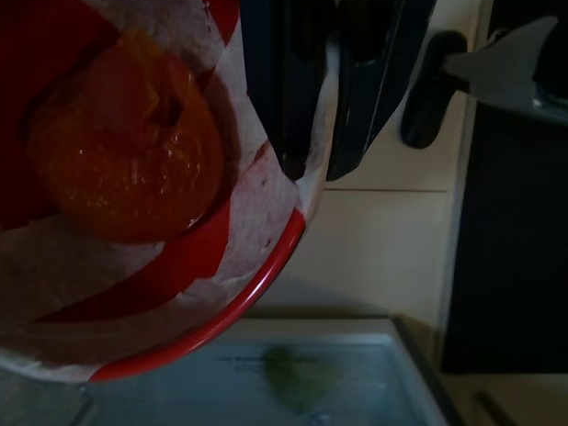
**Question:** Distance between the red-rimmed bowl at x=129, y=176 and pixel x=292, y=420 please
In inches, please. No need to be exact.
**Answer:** 18 inches

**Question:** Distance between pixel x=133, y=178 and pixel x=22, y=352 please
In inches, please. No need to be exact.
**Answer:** 3 inches

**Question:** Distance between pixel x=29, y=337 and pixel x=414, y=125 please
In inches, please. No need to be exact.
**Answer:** 24 inches

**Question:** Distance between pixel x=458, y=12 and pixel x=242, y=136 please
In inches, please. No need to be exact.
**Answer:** 23 inches

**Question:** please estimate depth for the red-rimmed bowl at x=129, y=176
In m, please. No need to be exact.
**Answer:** 0.16 meters

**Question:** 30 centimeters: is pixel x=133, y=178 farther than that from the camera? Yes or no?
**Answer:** no

